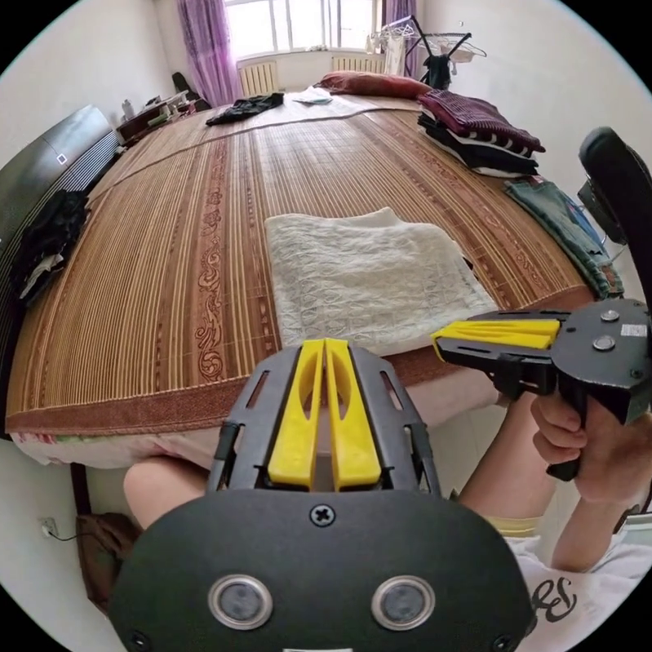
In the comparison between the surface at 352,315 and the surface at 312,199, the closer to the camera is the surface at 352,315.
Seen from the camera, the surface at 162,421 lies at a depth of 41 centimeters.
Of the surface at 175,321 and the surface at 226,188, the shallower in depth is the surface at 175,321.
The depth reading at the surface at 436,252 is 51 centimeters.
